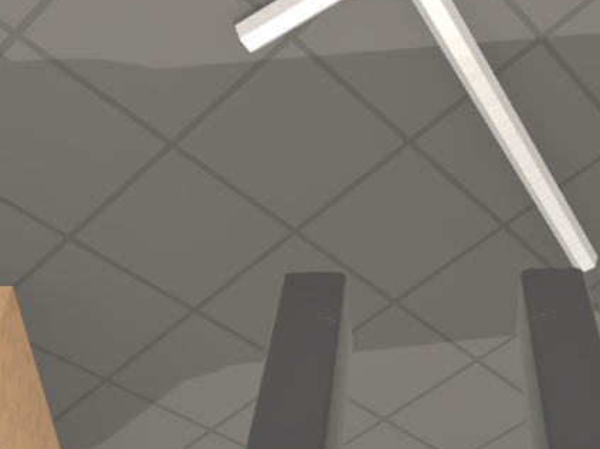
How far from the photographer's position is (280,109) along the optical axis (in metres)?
0.127

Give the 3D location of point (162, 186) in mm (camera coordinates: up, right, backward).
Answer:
(6, -23, -137)

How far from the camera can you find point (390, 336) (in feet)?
0.536

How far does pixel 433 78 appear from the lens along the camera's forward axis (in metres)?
0.124

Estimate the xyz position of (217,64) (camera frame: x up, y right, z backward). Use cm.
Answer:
(2.4, -1.2, -12.2)

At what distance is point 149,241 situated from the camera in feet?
0.475

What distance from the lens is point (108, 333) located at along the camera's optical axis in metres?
0.160

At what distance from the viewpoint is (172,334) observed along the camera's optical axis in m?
0.161

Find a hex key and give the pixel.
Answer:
(453,44)

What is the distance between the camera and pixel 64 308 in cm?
15.5

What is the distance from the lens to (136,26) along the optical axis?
118 mm
